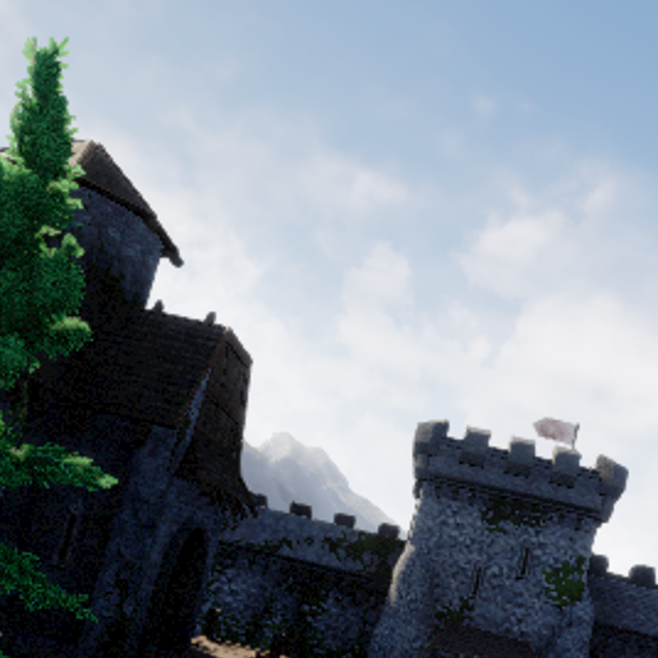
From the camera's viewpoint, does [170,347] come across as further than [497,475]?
No

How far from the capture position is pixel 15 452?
996 centimetres

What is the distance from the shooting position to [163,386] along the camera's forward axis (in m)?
19.8

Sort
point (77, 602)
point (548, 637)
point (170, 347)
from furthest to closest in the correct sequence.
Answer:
point (548, 637), point (170, 347), point (77, 602)

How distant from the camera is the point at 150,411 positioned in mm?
19123

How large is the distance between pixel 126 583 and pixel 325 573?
28.5 m

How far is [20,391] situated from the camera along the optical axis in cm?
1638

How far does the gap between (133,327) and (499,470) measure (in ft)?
88.6

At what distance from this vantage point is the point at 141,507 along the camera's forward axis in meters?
18.6

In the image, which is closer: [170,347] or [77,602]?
[77,602]

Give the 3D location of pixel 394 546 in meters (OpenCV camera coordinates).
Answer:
(3.88, 13.06, 44.88)

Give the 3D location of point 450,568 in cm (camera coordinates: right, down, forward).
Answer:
(676, 1343, 4169)

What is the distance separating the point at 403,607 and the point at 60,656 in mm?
26304

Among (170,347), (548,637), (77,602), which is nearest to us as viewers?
(77,602)

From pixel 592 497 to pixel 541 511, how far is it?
292 cm

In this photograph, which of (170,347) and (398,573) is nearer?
(170,347)

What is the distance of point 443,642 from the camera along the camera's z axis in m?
39.7

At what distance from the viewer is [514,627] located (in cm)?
4032

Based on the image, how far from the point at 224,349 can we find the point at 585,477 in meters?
27.7

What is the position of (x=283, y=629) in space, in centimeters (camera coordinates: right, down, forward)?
(-261, 1753, 4333)

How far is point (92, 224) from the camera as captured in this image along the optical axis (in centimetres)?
2225

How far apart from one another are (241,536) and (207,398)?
1073 inches

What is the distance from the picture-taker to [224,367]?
22.0 metres
